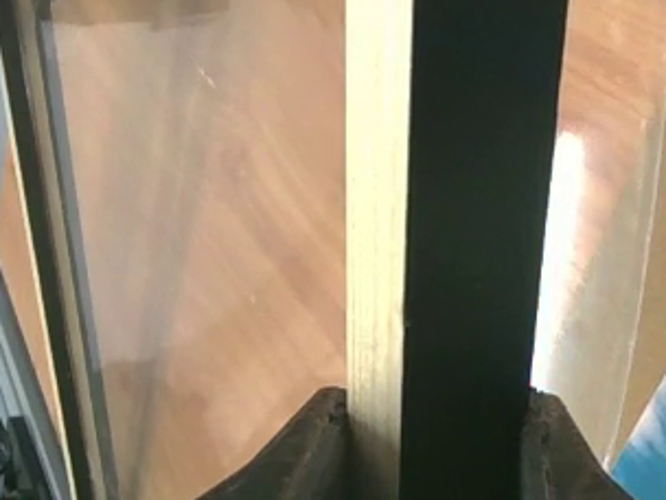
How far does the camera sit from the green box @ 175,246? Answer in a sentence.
I can't spot any green box.
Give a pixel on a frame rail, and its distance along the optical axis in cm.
463,112, 10.9 centimeters
